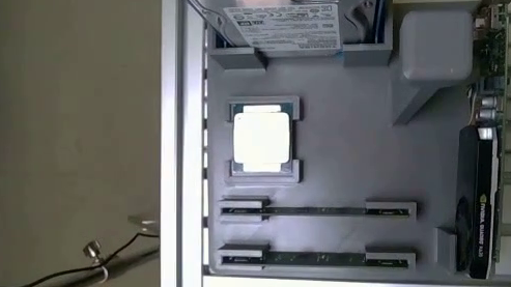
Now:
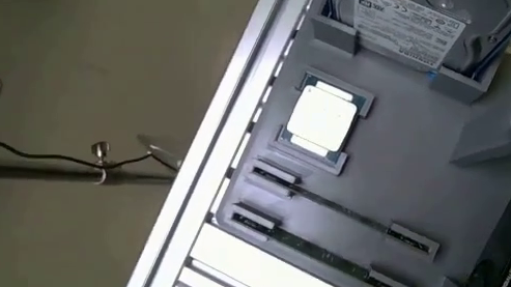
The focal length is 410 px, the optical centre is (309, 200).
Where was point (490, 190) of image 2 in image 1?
[440, 132]
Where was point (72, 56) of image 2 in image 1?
[36, 174]
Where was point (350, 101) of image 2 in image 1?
[280, 110]
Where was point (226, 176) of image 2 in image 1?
[203, 226]
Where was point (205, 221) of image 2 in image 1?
[203, 274]
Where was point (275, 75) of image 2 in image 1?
[205, 117]
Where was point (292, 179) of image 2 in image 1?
[260, 204]
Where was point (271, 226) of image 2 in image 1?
[260, 254]
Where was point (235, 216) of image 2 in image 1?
[225, 259]
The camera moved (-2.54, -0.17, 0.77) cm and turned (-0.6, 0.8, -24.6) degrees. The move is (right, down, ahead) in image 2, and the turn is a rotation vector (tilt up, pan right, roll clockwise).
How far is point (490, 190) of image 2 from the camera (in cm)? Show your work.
In image 1: (440, 132)
Lens distortion: small
With the camera's turn undone = (440, 132) rotated by (0.6, -0.8, 24.6) degrees = (451, 187)
Parallax in x = 451 - 490 = -39 px
Pixels from centre = 451 - 309 = 142 px
Depth = (focal length · move right - pixels from centre · move ahead) / parallax = (410 · (-2.54) - 142 · 0.77) / (-39) = (-1041.4 - 109.34) / (-39) = -1150.74 / (-39) = 29.5 cm
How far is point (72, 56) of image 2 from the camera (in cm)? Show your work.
In image 1: (36, 174)
Lens distortion: small
With the camera's turn undone = (36, 174) rotated by (0.6, -0.8, 24.6) degrees = (64, 56)
Parallax in x = 64 - 72 = -8 px, too small to triangulate
Depth by eye ≈ 127.0 cm
